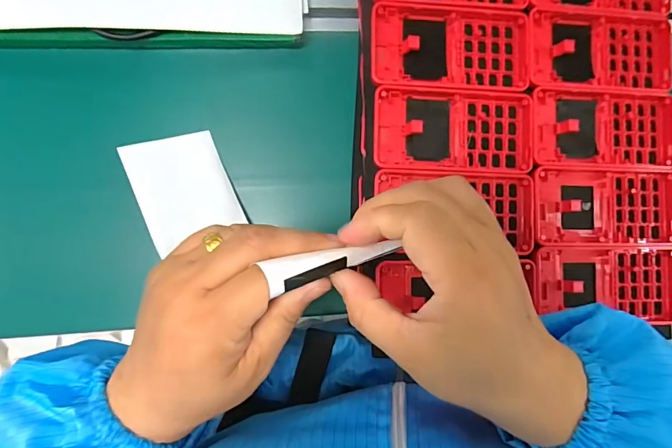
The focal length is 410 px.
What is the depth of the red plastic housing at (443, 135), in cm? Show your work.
Edge pixels: (373, 127), (532, 134)
Physical size ~ 12.2 cm
Size in the image = sqrt((532 - 373)**2 + (134 - 127)**2) = 159 px
Depth = focal length * physical size / size in the image = 410 * 12.2 / 159 = 31.5 cm
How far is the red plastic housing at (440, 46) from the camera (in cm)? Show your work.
Edge pixels: (370, 42), (528, 52)
Physical size ~ 12.2 cm
Size in the image = sqrt((528 - 370)**2 + (52 - 42)**2) = 158 px
Depth = focal length * physical size / size in the image = 410 * 12.2 / 158 = 31.7 cm
